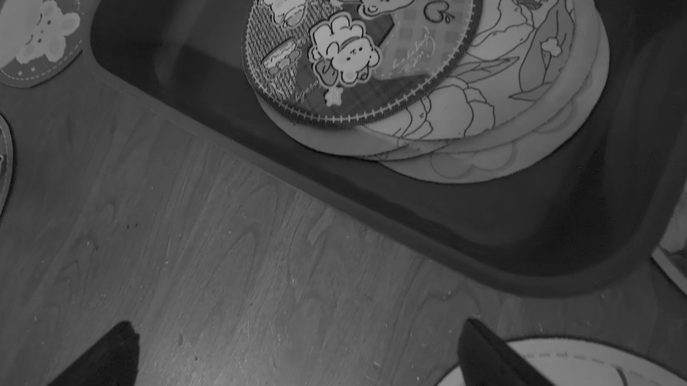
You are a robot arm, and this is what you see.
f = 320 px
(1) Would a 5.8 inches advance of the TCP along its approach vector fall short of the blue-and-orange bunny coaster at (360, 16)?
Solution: Yep
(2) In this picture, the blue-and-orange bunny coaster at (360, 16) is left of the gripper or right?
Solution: The blue-and-orange bunny coaster at (360, 16)? right.
